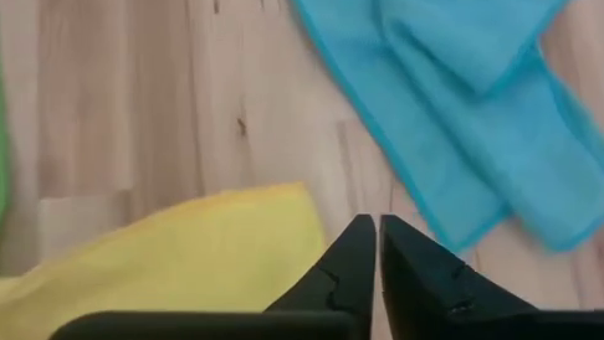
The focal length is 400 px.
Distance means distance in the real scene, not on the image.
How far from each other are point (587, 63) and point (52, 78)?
0.33m

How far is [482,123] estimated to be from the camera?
220 millimetres

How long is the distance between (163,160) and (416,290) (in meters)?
0.18

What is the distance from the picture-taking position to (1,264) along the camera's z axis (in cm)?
20.5

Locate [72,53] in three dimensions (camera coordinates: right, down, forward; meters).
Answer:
(-0.123, -0.063, 0.225)

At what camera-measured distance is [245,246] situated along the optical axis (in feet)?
0.67

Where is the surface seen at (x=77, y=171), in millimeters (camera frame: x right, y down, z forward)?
(-113, 1, 215)

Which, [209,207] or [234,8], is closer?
[209,207]

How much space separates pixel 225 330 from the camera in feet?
0.12

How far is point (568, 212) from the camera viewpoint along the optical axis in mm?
215

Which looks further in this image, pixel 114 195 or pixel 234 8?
pixel 234 8

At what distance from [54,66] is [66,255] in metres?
0.10

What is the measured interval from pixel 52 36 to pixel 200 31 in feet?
0.25

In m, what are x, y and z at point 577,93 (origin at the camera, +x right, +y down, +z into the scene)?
(0.184, -0.051, 0.250)

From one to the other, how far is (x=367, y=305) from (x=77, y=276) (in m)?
0.18

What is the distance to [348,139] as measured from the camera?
23.0 cm

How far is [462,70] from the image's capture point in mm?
215

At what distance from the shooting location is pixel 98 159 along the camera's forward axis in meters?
0.22

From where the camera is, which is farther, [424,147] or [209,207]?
[424,147]

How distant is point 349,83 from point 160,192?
4.70 inches

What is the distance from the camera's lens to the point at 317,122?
0.23 m
